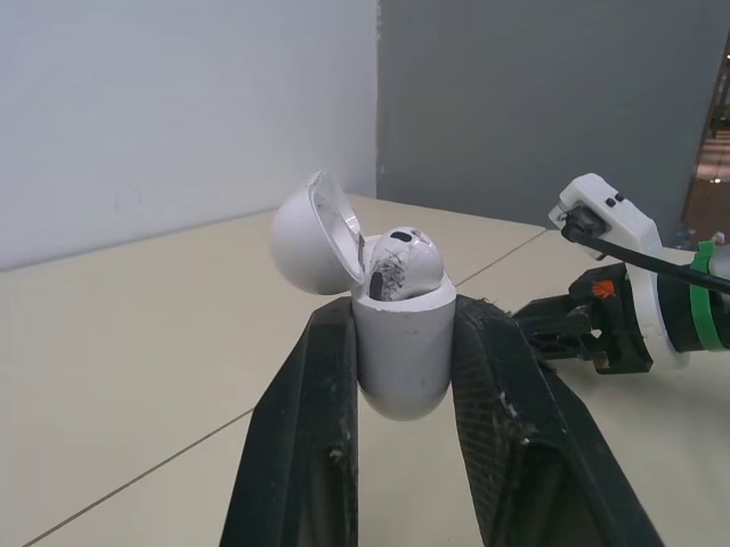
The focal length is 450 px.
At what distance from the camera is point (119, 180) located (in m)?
0.583

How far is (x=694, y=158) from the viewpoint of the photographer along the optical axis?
635mm

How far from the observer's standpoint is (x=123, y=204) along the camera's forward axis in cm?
59.5

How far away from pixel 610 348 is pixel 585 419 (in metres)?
0.213

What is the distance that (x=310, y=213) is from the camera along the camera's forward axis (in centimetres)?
7.8

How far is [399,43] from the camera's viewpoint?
0.814 metres

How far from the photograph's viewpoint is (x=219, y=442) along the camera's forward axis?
251mm

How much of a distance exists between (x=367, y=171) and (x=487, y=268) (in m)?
0.492

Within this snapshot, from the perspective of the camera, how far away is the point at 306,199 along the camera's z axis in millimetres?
79

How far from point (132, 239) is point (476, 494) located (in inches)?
25.37

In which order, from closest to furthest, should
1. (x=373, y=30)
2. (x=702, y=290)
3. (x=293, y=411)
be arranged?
(x=293, y=411) < (x=702, y=290) < (x=373, y=30)

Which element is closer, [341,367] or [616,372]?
[341,367]

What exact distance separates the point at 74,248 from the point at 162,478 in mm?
448

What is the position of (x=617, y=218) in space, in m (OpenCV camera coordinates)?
(0.128, -0.028, 0.227)

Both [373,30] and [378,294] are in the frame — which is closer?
[378,294]

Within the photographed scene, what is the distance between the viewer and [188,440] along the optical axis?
0.253 meters

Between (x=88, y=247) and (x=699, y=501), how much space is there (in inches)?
25.48

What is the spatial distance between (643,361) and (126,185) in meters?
0.608

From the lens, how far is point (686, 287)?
21.9cm

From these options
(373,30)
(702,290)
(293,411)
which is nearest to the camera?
(293,411)

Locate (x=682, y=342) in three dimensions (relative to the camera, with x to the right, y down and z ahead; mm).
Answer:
(161, 35, 226)

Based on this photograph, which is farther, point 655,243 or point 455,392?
point 655,243

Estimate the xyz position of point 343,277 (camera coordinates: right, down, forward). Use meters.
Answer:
(-0.004, 0.001, 0.080)
